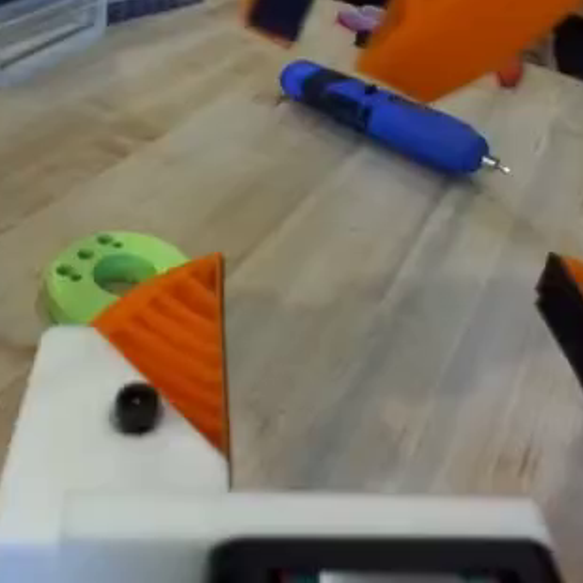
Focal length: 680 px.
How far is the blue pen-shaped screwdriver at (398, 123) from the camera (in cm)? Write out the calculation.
Real size ≈ 23.0 cm
Opposite edges: (281, 71), (508, 172)
Apparent size = √((508 - 281)² + (172 - 71)²) = 248 px
Depth = focal length × real size / apparent size = 680 × 23.0 / 248 = 63.1 cm
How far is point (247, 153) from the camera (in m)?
0.58
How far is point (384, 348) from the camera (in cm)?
41.6
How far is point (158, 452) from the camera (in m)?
0.13
